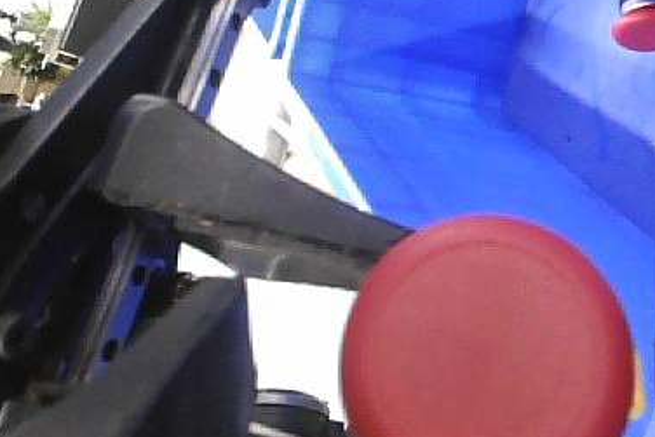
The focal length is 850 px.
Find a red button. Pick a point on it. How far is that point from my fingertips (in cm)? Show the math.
Where the fingertips would meet: at (454, 329), depth ≈ 11.7 cm
Red button: at (486, 349), depth ≈ 10.6 cm
Ahead = object depth - fingertip depth = 10.6 - 11.7 = -1.1 cm
Right of the fingertips ≈ 0.4 cm
Down from the fingertips ≈ -0.1 cm
Total distance = √(ahead² + right² + down²) = √((-1.1)² + 0.4² + (-0.1)²) = 1.2 cm
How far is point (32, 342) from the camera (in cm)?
15.5
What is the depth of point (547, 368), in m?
0.104
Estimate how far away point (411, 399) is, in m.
0.104
